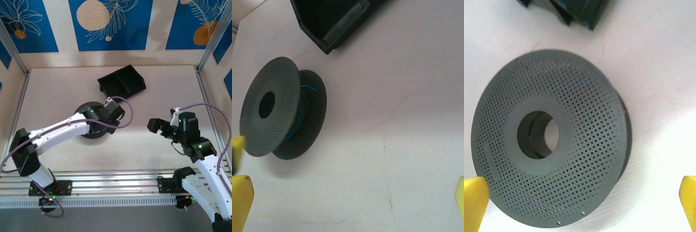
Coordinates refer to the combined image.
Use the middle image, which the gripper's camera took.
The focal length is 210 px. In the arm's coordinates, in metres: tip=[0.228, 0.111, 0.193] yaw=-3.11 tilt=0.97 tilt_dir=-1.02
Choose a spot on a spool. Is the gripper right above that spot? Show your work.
Spool: at (271, 113)
Going straight down, the gripper lands at: (447, 184)
Gap right in the picture ~ -0.269 m
Gap up in the picture ~ 0.121 m
Picture right, in the arm's axes = (cos(yaw), sin(yaw)) = (cos(-3.11), sin(-3.11)) = (-1.000, -0.032)
Picture up, in the arm's axes = (-sin(yaw), cos(yaw)) = (0.032, -1.000)
Move = gap right * picture right + gap up * picture up = -0.269 * (-1.000, -0.032) + 0.121 * (0.032, -1.000) = (0.273, -0.112) m
Goal = tip + move = (0.228, 0.111) + (0.273, -0.112) = (0.501, -0.001) m
Length of the move = sqrt(0.273**2 + (-0.112)**2) = 0.295 m
Lined up (within 0.02 m)? 0.295 >= 0.02, so no
